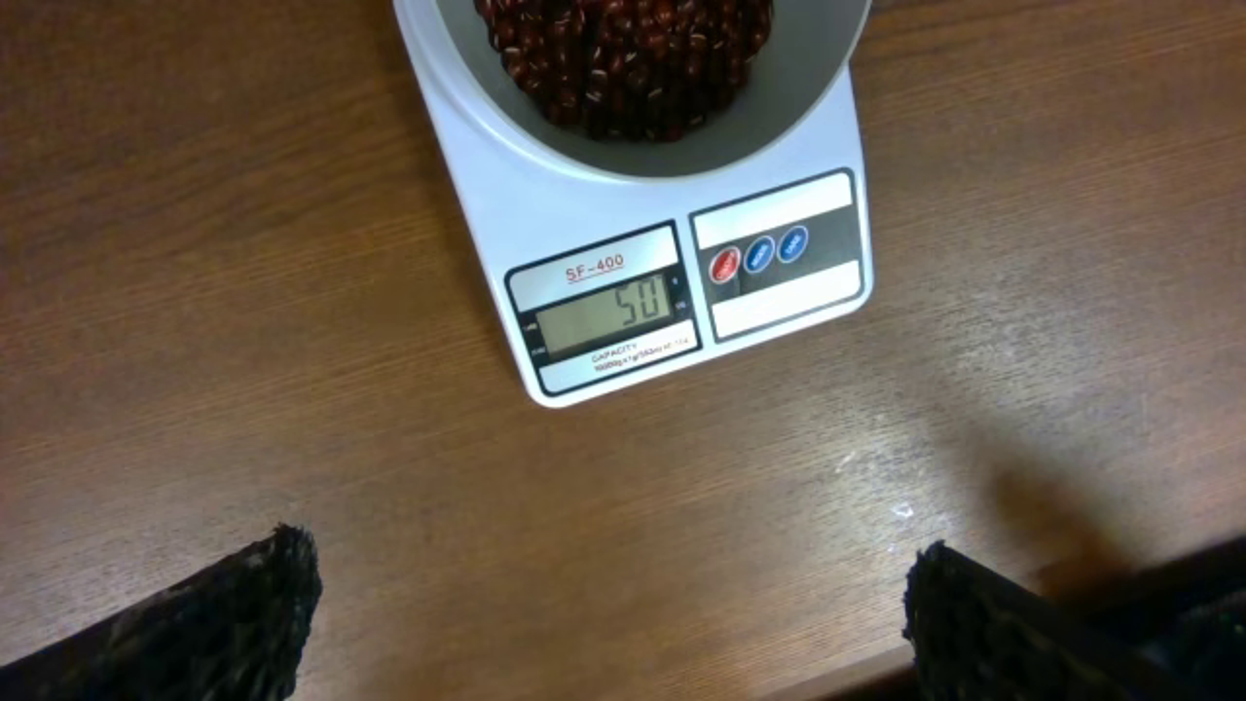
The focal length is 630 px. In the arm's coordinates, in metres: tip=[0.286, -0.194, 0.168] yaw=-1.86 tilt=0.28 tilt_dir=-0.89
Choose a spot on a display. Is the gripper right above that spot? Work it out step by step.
Display: at (612, 312)
Where the gripper would land: (555, 347)
Offset right in the image ≈ 0.022 m
Offset up in the image ≈ 0.014 m
Image right, in the arm's axes = (cos(yaw), sin(yaw)) = (cos(-1.86), sin(-1.86)) = (-0.285, -0.958)
Image up, in the arm's axes = (-sin(yaw), cos(yaw)) = (0.958, -0.285)
Move = offset right × image right + offset up × image up = 0.022 × (-0.285, -0.958) + 0.014 × (0.958, -0.285) = (0.007, -0.025) m
New position = tip + move = (0.286, -0.194) + (0.007, -0.025) = (0.293, -0.219) m
Distance to move = √(0.007² + (-0.025)²) = 0.026 m
Lined up (within 0.02 m)? 0.026 ≥ 0.02, so no
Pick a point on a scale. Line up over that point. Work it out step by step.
Scale: at (672, 252)
Where the gripper would land: (555, 347)
Offset right in the image ≈ 0.045 m
Offset up in the image ≈ 0.037 m
Image right, in the arm's axes = (cos(yaw), sin(yaw)) = (cos(-1.86), sin(-1.86)) = (-0.285, -0.958)
Image up, in the arm's axes = (-sin(yaw), cos(yaw)) = (0.958, -0.285)
Move = offset right × image right + offset up × image up = 0.045 × (-0.285, -0.958) + 0.037 × (0.958, -0.285) = (0.023, -0.054) m
New position = tip + move = (0.286, -0.194) + (0.023, -0.054) = (0.309, -0.248) m
Distance to move = √(0.023² + (-0.054)²) = 0.059 m
Lined up before moving (within 0.02 m)? 0.059 ≥ 0.02, so no
